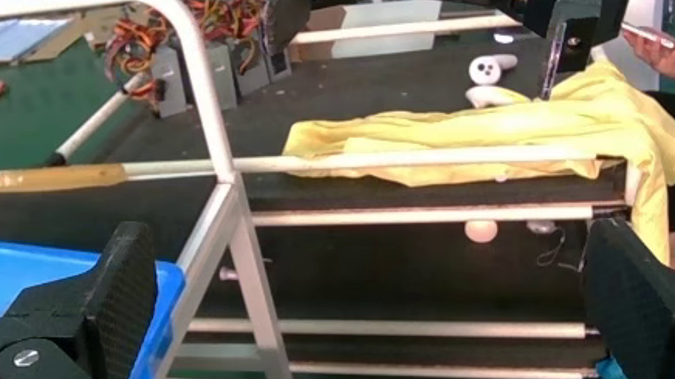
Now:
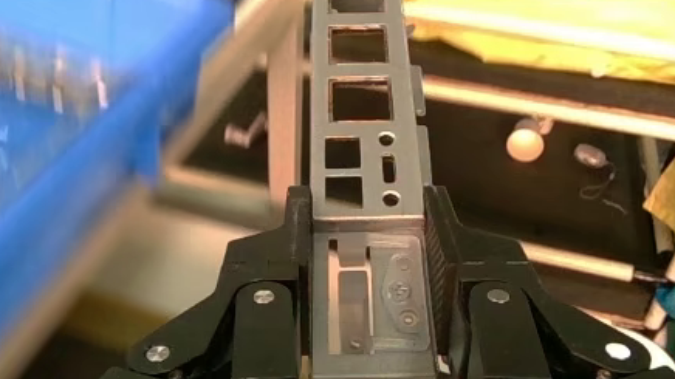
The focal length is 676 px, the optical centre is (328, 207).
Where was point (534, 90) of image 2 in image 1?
[455, 202]
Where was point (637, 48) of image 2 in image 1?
[524, 156]
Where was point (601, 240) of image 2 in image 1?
[560, 301]
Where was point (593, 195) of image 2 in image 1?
[548, 261]
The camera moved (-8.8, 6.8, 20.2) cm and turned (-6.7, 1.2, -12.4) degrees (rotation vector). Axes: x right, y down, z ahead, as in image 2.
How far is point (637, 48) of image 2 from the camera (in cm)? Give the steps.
Same point in image 1: (524, 156)
Lens distortion: small
With the camera's turn undone = (524, 156) rotated by (6.7, -1.2, 12.4) degrees = (526, 119)
Shift in x = 526 - 637 = -111 px
Pixels from centre = 526 - 328 = 198 px
Depth = (focal length * move right - pixels from centre * move ahead) / shift = (676 * (-8.8) - 198 * 20.2) / (-111) = (-5948.8 - 3999.6) / (-111) = -9948.4 / (-111) = 89.6 cm
